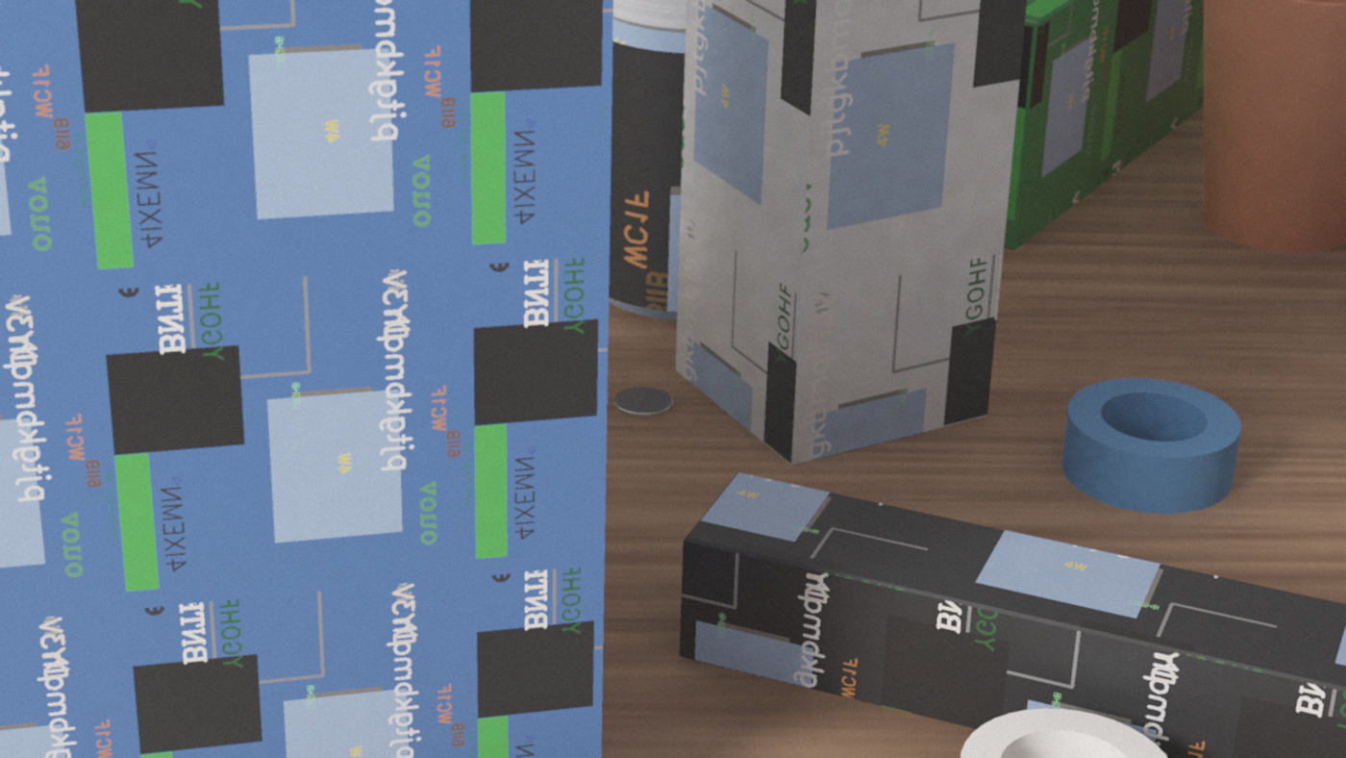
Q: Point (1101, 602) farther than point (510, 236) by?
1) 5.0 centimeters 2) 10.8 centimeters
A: 2
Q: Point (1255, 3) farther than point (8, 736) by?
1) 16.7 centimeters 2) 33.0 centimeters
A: 2
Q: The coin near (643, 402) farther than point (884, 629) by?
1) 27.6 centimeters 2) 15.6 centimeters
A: 2
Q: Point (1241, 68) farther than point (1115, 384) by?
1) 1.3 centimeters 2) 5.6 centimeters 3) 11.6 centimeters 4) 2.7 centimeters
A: 3
